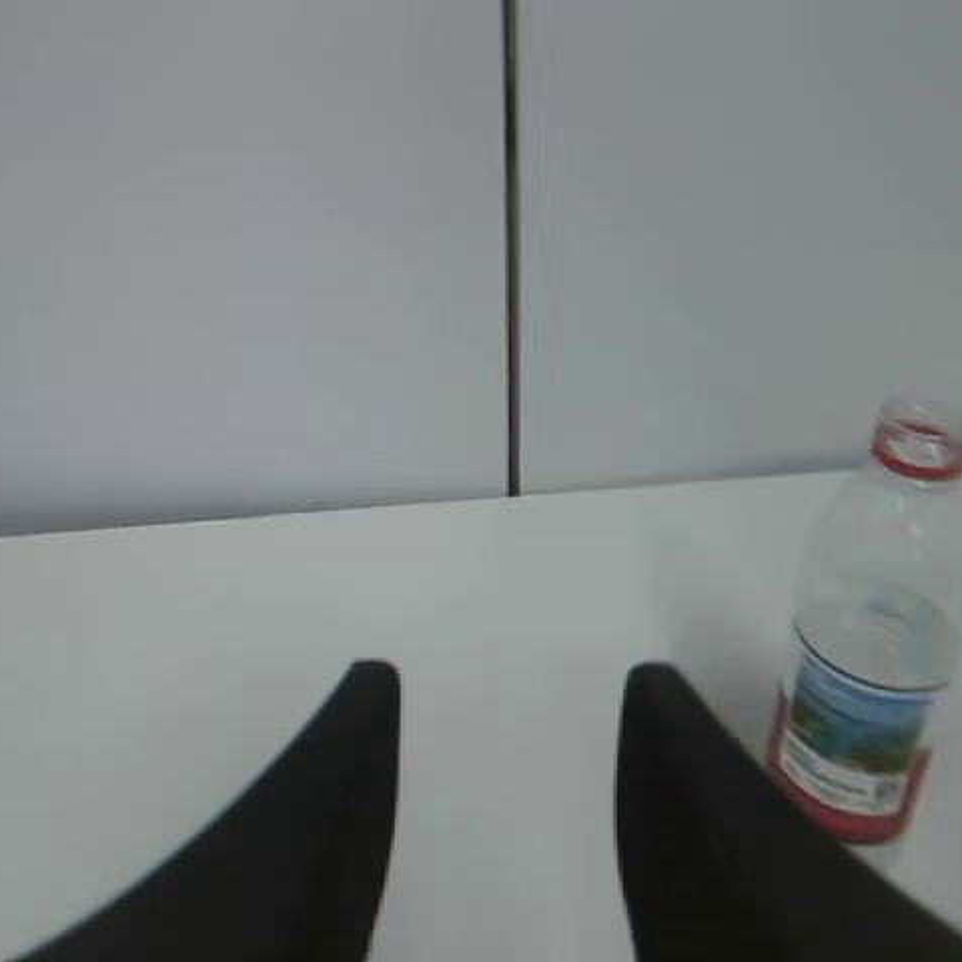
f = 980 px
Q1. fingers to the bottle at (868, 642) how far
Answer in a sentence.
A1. The distance from the fingertips to the bottle at (868, 642) is 0.278 meters.

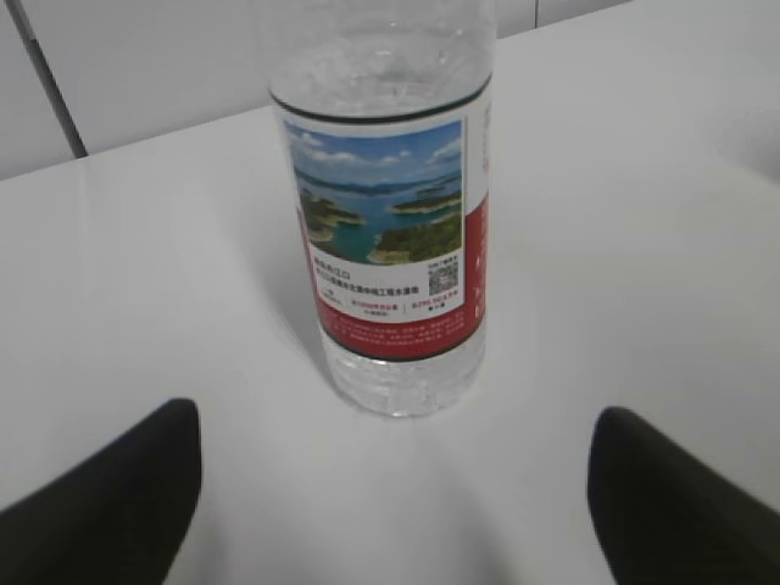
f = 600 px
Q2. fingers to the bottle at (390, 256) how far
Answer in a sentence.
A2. The distance from the fingertips to the bottle at (390, 256) is 0.063 meters.

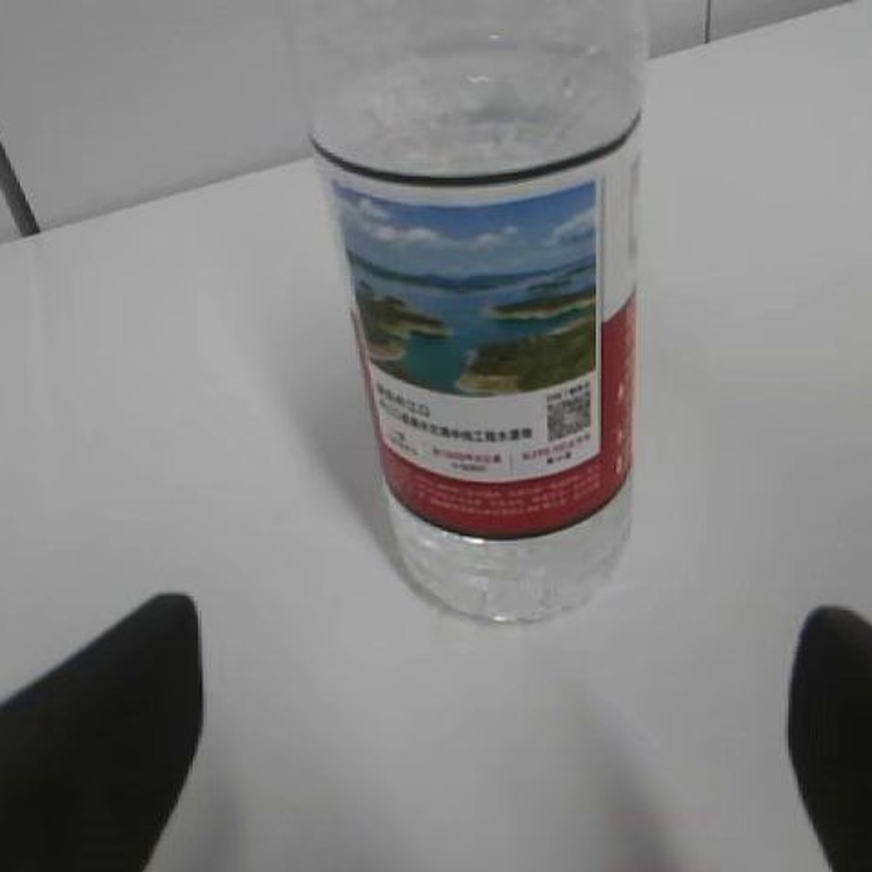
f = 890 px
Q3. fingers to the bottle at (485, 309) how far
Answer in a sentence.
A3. The distance from the fingertips to the bottle at (485, 309) is 0.065 meters.

